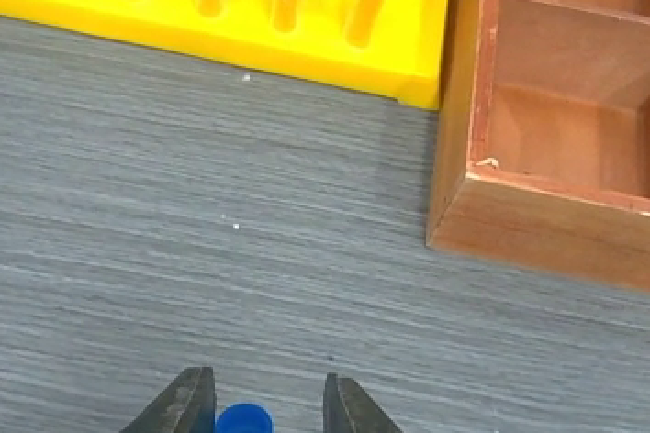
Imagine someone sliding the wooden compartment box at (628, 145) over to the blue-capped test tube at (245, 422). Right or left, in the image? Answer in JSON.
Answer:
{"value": "left"}
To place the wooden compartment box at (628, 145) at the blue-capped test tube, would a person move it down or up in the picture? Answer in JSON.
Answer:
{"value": "down"}
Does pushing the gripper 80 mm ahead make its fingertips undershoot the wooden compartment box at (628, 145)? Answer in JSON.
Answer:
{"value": true}
